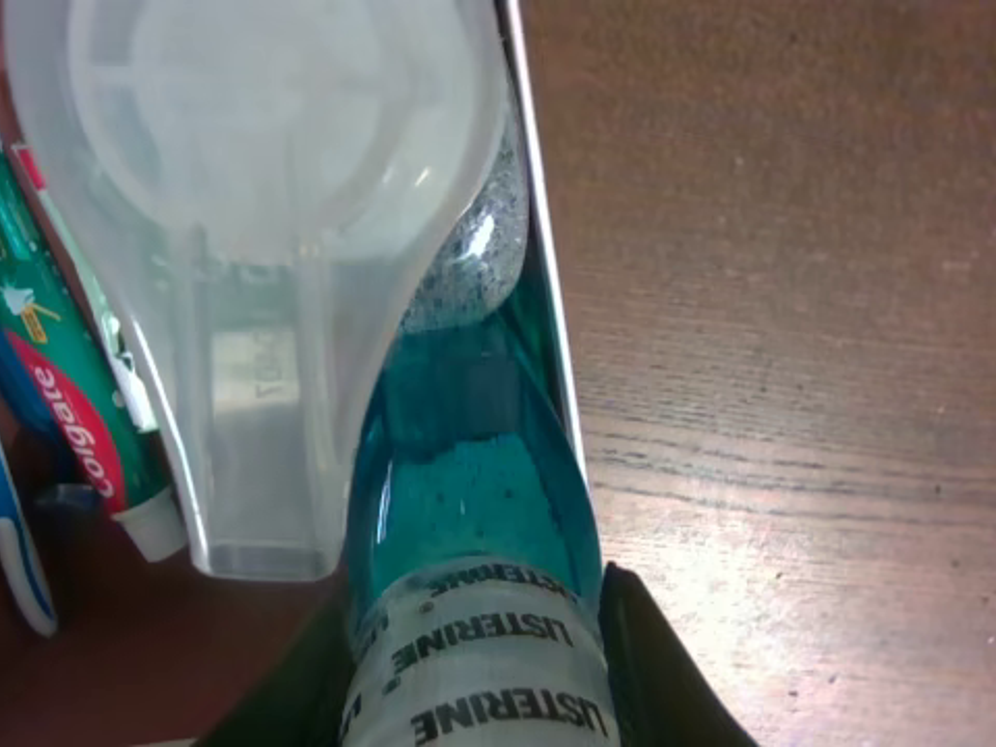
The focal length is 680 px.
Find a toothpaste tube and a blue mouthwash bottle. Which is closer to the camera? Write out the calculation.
Toothpaste tube: pixel (17, 277), depth ≈ 20.4 cm
Blue mouthwash bottle: pixel (474, 550), depth ≈ 8.3 cm
Depths: 8.3 < 20.4
Answer: blue mouthwash bottle
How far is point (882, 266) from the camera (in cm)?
21.6
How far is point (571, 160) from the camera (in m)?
0.206
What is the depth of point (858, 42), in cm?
19.5
